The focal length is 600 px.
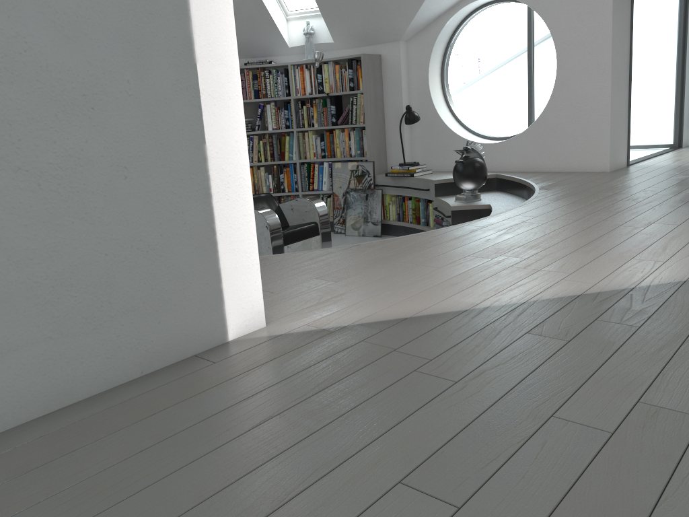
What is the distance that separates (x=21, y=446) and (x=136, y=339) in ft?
1.33

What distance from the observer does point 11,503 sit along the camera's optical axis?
3.77ft

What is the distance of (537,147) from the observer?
237 inches

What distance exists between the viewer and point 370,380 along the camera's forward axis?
157 cm

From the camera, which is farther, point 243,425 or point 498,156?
point 498,156

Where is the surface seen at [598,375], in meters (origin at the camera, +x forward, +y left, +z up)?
(1.50, -0.64, -0.34)

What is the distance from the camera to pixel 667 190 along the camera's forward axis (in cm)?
432

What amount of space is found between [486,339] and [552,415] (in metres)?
0.47

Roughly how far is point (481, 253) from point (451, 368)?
133cm

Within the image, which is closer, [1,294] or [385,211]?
[1,294]

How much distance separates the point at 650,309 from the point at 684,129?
22.3 ft

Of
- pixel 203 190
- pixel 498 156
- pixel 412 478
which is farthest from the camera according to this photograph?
pixel 498 156

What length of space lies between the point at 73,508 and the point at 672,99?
30.2m

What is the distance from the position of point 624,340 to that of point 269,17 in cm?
600

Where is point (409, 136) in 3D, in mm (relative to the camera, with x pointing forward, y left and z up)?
(6986, -761, 1221)

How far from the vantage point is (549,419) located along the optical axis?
1.31m

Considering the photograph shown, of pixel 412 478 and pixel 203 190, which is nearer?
pixel 412 478

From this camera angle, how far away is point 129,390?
1612 millimetres

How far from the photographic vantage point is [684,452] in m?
1.16

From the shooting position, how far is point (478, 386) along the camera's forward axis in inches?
58.8

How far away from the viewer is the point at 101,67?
5.06ft

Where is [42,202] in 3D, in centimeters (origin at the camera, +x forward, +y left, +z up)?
(146, 74, 9)

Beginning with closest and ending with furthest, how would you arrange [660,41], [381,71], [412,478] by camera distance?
1. [412,478]
2. [381,71]
3. [660,41]
